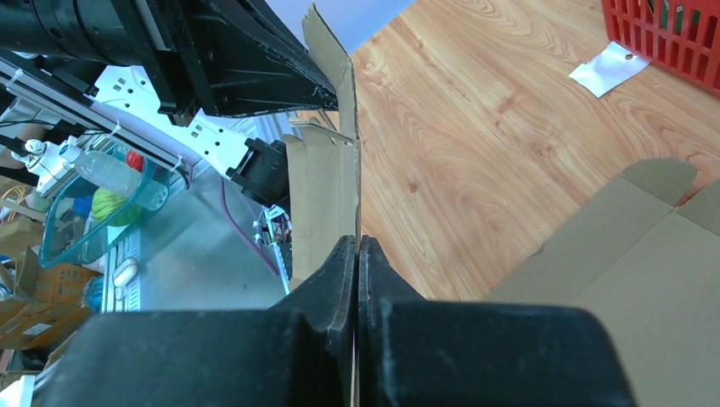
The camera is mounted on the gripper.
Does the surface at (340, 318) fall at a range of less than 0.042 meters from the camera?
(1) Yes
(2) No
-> (2)
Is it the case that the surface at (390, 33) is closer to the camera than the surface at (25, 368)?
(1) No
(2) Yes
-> (2)
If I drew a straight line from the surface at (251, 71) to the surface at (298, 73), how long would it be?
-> 0.028 meters
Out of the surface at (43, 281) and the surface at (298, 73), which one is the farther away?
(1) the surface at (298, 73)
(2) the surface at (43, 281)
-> (2)
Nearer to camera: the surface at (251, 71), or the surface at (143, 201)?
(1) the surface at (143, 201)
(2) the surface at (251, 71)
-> (2)
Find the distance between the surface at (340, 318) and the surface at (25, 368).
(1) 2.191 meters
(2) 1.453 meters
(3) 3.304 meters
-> (3)
